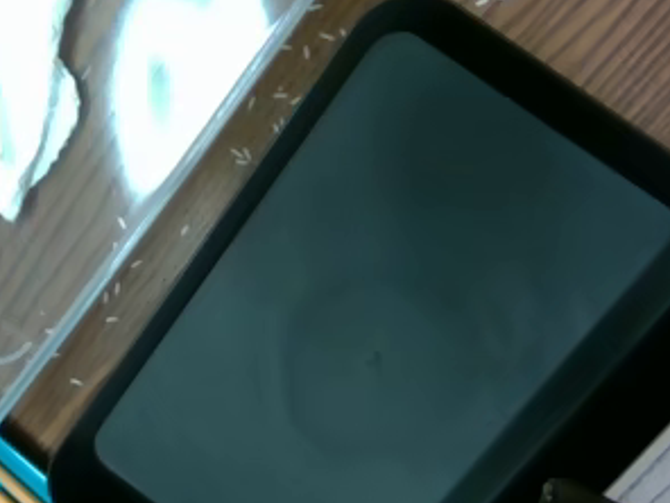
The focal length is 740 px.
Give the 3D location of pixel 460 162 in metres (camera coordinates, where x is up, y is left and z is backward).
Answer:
(0.038, -0.051, -0.331)

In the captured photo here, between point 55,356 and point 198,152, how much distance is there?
12.4cm

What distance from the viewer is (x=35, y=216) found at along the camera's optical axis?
33.2 centimetres

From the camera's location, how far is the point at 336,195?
0.33 metres

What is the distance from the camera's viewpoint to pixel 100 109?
32.4 centimetres

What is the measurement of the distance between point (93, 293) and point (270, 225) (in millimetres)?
90

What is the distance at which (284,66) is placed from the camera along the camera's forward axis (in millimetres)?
326

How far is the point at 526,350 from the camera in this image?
346mm

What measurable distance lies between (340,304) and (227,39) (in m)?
0.13

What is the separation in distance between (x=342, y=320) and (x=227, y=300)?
0.174 ft

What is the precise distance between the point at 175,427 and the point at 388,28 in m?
0.21

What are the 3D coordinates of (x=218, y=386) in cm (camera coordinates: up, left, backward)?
(-6.4, 5.6, -34.5)

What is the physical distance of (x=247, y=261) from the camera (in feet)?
1.10

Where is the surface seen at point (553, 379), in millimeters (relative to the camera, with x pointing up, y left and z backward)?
(-56, -92, -349)

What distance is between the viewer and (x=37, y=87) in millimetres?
300

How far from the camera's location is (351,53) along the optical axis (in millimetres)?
324

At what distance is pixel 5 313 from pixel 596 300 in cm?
27.0

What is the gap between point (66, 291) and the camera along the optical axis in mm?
338
